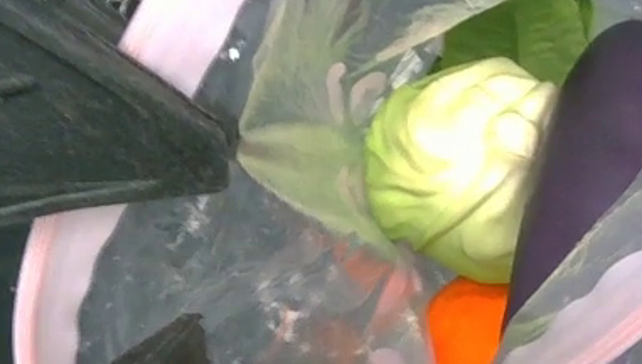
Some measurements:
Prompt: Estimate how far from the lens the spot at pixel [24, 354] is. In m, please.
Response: Roughly 0.146m.

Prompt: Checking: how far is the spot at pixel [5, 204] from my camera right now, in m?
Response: Roughly 0.130m.

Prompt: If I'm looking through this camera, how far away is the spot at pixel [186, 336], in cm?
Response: Roughly 13.1cm.

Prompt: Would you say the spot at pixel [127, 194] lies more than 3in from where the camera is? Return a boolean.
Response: True

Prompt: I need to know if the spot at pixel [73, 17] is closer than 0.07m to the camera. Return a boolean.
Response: False

